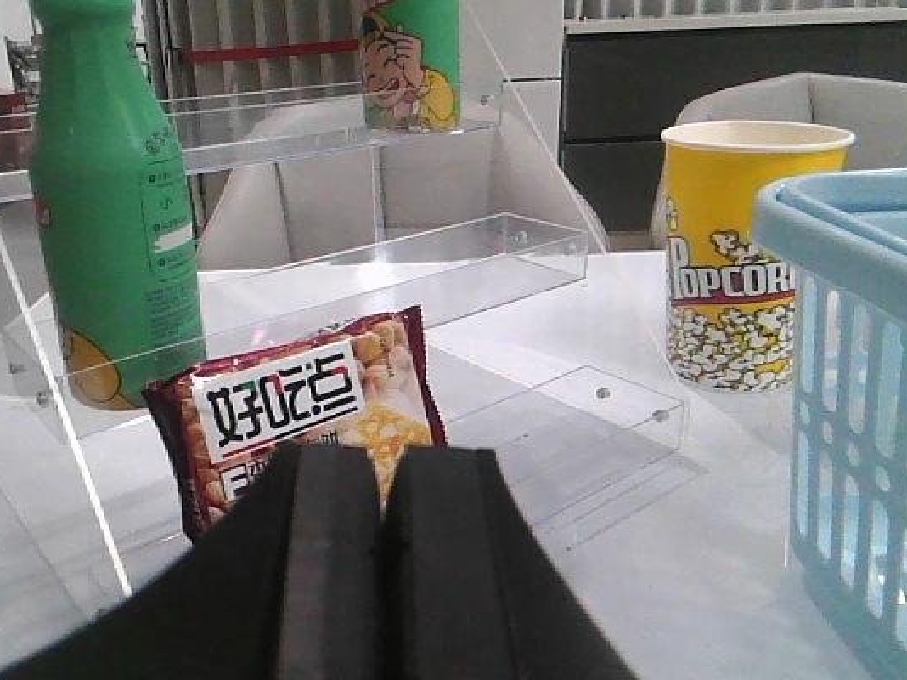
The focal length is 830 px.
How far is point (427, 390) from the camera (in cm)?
41.4
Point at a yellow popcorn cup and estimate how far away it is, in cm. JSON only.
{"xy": [731, 293], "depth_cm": 56.5}
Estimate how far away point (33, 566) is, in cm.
43.8
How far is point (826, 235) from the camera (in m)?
0.302
